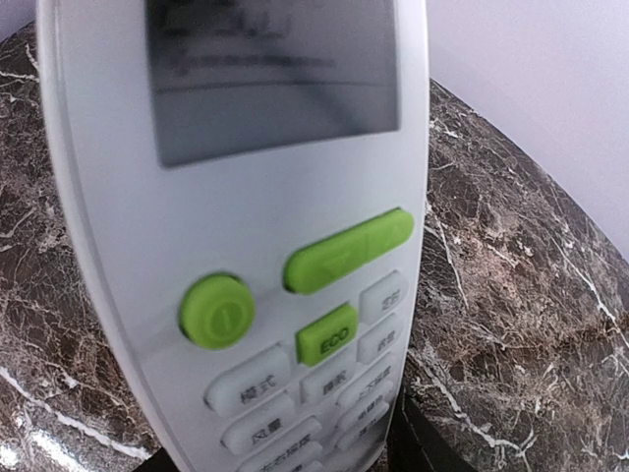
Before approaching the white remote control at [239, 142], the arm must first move 0.9cm left and 8.0cm up.
